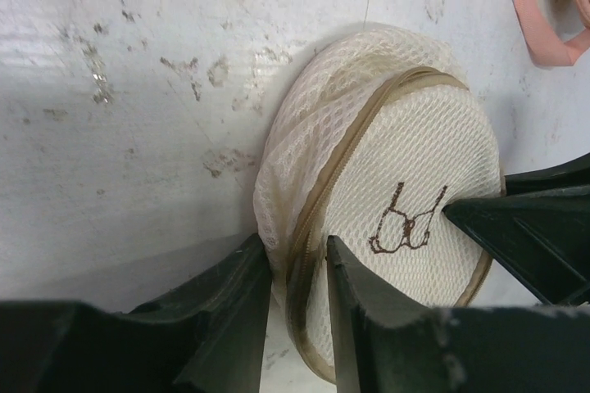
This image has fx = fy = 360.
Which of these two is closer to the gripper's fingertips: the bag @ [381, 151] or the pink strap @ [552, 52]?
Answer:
The bag.
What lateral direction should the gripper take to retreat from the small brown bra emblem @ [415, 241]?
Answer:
Left.
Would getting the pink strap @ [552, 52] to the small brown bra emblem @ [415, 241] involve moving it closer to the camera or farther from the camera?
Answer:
Closer.
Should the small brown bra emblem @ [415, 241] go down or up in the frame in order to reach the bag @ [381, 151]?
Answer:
Up.
